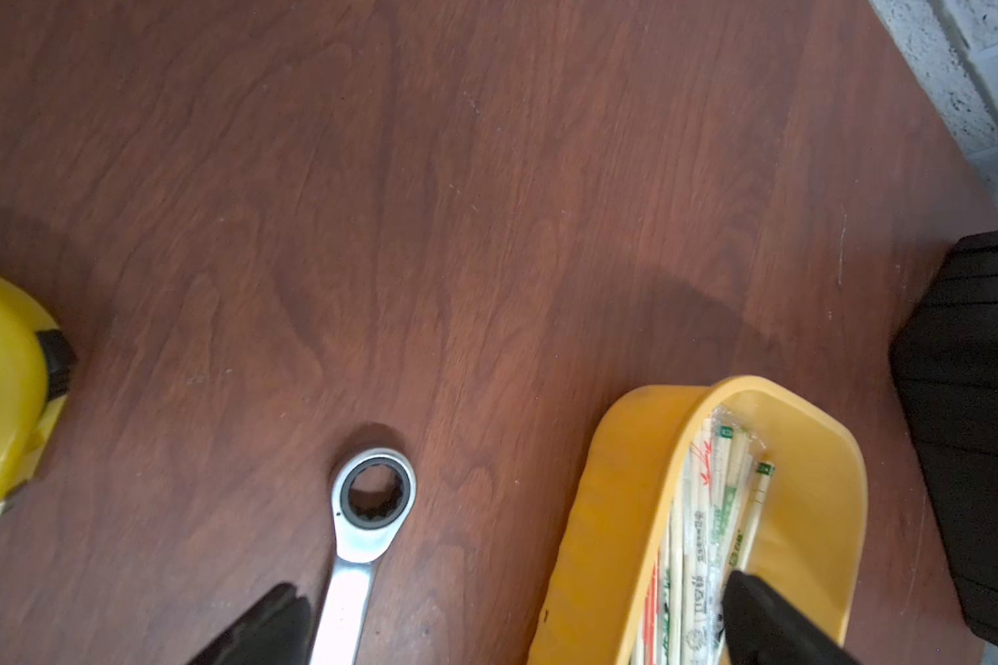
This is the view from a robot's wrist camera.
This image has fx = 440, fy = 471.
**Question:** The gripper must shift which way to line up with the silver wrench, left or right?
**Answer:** Left.

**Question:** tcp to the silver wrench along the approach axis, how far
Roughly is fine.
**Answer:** 54 mm.

